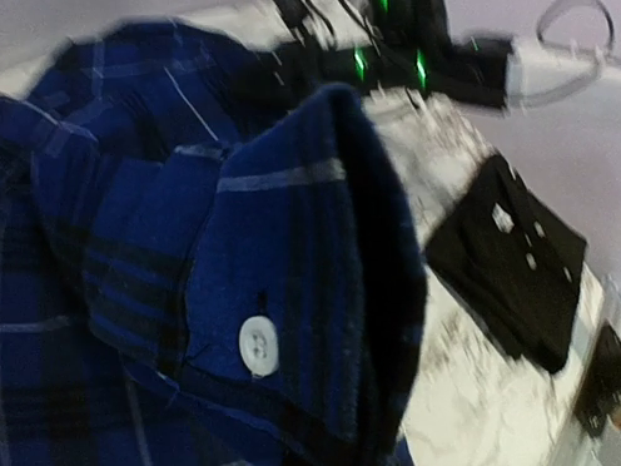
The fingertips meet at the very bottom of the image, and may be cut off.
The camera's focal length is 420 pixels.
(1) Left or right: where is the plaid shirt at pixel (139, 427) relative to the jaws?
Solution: Going by the photo, left.
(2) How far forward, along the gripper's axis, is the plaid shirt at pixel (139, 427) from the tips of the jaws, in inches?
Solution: I'd say 4 in.
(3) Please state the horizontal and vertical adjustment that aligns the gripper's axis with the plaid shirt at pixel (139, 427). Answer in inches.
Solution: Go 6 in to the left and 6 in down.
